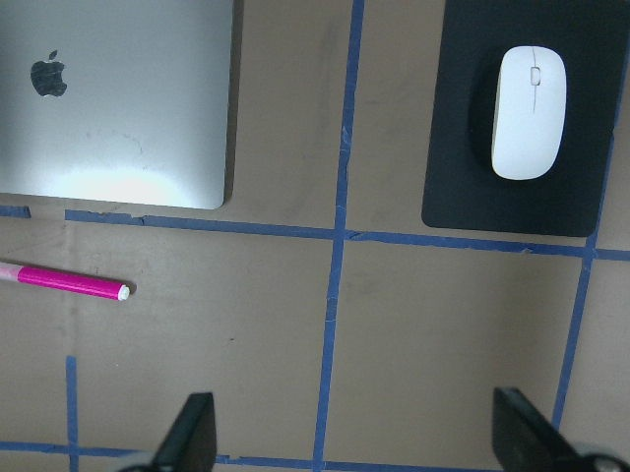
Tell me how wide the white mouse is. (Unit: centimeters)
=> 5.9 centimetres
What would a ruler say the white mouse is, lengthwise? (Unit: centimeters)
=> 11.2 centimetres
